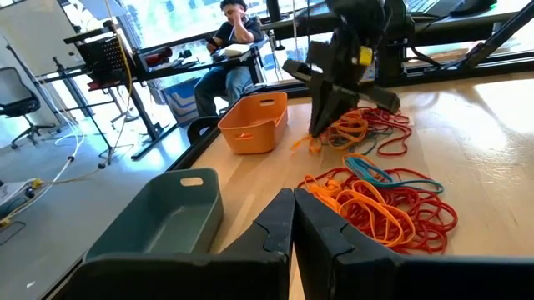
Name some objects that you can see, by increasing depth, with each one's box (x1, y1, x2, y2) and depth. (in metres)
- teal rope: [345, 158, 444, 193]; 0.348 m
- green plastic bin: [84, 168, 223, 262]; 0.378 m
- orange plastic bin: [218, 92, 288, 154]; 0.583 m
- black desk: [42, 39, 268, 160]; 1.937 m
- whiteboard: [0, 0, 84, 76]; 3.094 m
- gray office chair: [0, 67, 55, 149]; 3.530 m

